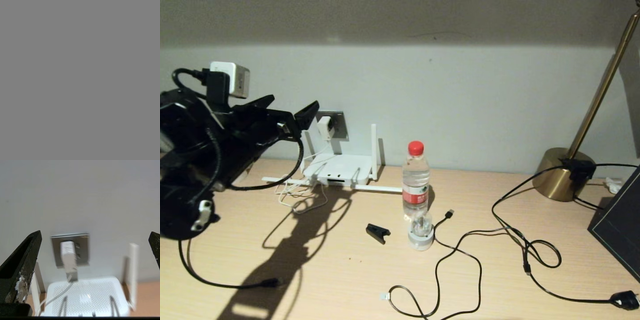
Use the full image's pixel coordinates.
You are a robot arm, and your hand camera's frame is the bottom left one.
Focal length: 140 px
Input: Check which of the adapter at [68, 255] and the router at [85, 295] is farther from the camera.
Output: The router.
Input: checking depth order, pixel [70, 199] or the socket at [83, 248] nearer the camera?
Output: Pixel [70, 199].
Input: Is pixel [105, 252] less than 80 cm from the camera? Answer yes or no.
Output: Yes.
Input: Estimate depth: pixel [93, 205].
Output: 33.9 cm.
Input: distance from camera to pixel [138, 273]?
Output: 45.2 cm.
